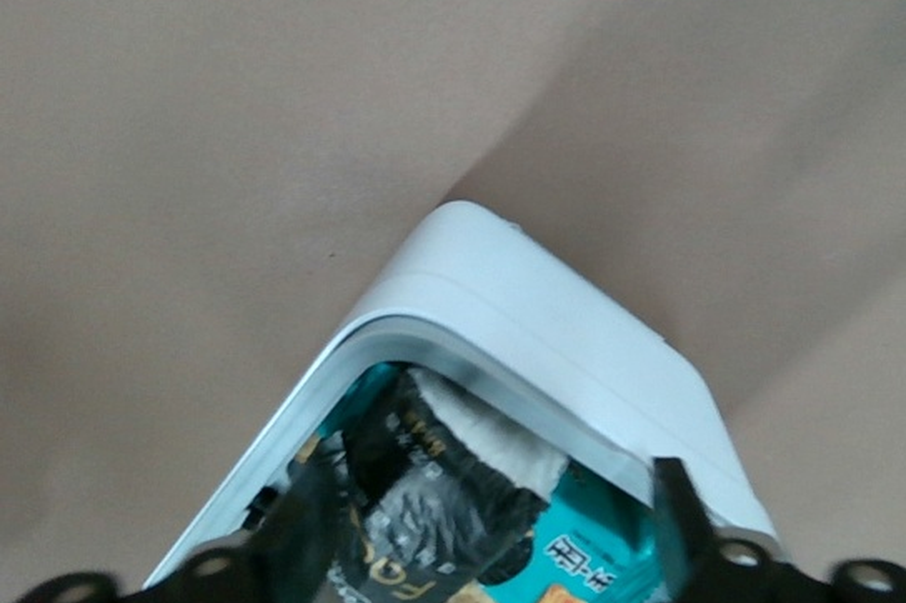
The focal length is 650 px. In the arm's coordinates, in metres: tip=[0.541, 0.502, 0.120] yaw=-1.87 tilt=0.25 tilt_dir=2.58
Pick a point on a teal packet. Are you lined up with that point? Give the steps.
Teal packet: at (583, 573)
Going straight down, the gripper lands at: (494, 478)
Gap right in the picture ≈ 0.024 m
Gap up in the picture ≈ -0.042 m
Picture right, in the arm's axes = (cos(yaw), sin(yaw)) = (cos(-1.87), sin(-1.87)) = (-0.295, -0.956)
Picture up, in the arm's axes = (-sin(yaw), cos(yaw)) = (0.956, -0.295)
Move = gap right * picture right + gap up * picture up = 0.024 * (-0.295, -0.956) + (-0.042) * (0.956, -0.295) = (-0.047, -0.011) m
Target = tip + move = (0.541, 0.502) + (-0.047, -0.011) = (0.494, 0.491) m
Distance to move = sqrt((-0.047)^2 + (-0.011)^2) = 0.048 m
Lined up (within 0.02 m)? 0.048 >= 0.02, so no
